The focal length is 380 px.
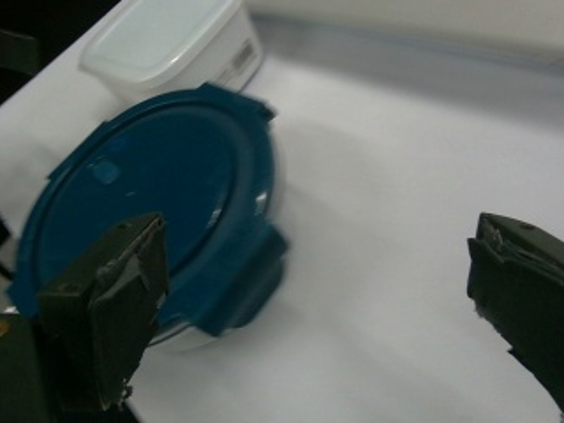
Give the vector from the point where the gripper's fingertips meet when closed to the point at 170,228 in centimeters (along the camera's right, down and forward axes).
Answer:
(-5.9, 0.1, 5.8)

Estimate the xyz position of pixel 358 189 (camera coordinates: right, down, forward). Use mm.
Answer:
(46, -13, 231)

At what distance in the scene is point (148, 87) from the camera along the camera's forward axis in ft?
0.85

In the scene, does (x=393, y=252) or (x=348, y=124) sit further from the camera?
(x=348, y=124)

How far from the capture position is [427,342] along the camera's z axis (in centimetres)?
17.6

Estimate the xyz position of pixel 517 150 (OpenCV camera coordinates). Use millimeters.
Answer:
(128, -33, 207)

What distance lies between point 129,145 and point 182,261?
0.294ft

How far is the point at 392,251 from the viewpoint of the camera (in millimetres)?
204

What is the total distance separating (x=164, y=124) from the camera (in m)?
0.21

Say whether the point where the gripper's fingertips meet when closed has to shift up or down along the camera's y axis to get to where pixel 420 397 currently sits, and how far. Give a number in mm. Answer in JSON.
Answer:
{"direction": "down", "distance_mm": 75}

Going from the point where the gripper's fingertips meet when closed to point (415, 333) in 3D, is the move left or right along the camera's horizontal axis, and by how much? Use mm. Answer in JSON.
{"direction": "right", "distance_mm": 53}

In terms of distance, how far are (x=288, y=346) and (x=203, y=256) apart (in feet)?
0.25

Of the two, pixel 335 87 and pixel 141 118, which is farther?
pixel 335 87

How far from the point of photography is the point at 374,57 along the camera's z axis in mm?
282

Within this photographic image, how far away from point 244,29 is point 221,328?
0.23 metres

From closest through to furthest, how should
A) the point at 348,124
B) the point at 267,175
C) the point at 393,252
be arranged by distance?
1. the point at 267,175
2. the point at 393,252
3. the point at 348,124

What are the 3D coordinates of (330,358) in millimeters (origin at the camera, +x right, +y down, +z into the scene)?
(24, 72, 187)

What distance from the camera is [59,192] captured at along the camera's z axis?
0.21 m

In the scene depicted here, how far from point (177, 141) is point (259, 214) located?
0.07m

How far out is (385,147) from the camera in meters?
0.24

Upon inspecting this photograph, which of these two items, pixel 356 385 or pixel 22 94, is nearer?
pixel 356 385

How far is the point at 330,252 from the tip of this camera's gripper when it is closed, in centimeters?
10.6

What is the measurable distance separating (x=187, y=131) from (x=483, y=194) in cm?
16.0

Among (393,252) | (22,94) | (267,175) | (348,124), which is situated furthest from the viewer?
(22,94)

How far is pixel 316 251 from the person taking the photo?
8.65 inches

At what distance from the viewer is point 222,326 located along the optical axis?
0.497 ft

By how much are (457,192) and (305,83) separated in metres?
0.15
